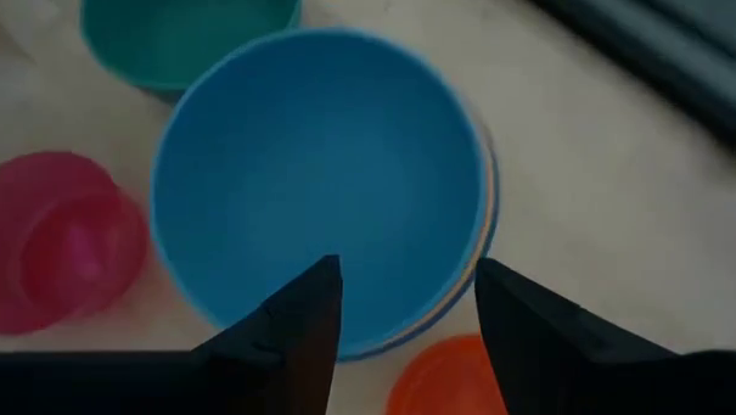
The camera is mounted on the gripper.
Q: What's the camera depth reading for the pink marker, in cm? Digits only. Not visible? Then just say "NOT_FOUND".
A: NOT_FOUND
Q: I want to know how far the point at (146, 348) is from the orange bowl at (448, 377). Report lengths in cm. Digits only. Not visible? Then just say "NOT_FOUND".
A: 20.3
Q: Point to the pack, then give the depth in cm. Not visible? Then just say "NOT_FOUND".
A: NOT_FOUND
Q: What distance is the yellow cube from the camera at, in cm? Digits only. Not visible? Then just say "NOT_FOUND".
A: NOT_FOUND
